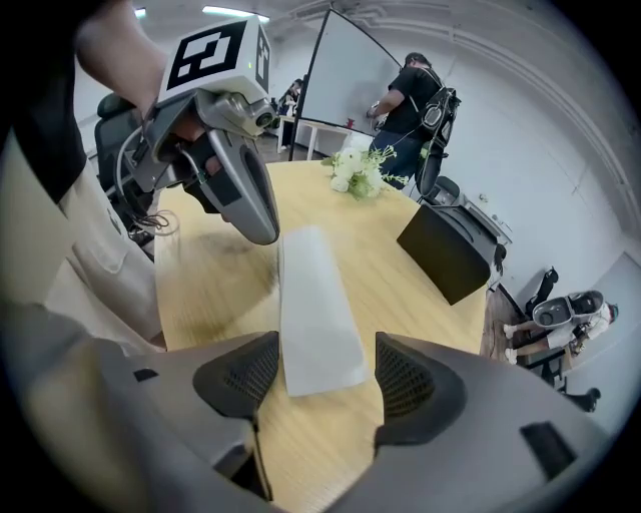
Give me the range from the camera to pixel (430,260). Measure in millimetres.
212 mm
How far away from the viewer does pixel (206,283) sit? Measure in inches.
5.5 in
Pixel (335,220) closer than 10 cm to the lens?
No
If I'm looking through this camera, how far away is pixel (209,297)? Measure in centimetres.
13.2 cm
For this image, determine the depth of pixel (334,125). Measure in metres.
1.104 m
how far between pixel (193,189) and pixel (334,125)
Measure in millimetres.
1505 mm
